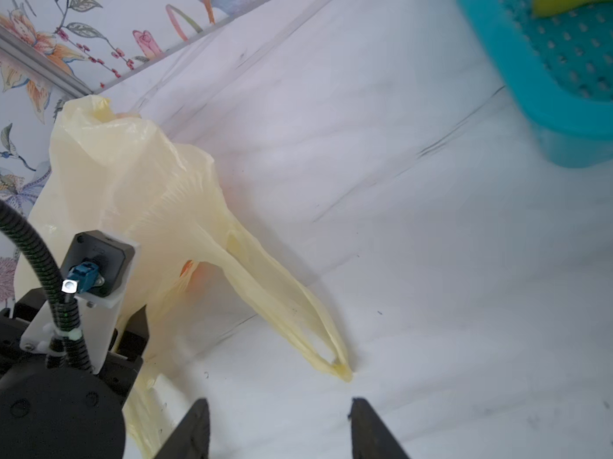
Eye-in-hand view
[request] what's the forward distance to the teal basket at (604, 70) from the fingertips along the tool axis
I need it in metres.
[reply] 0.157 m
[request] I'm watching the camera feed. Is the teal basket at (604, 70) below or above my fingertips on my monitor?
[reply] above
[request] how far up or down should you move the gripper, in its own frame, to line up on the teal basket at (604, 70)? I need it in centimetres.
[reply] up by 10.1 cm
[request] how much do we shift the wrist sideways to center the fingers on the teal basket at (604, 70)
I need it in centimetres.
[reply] right by 20.9 cm
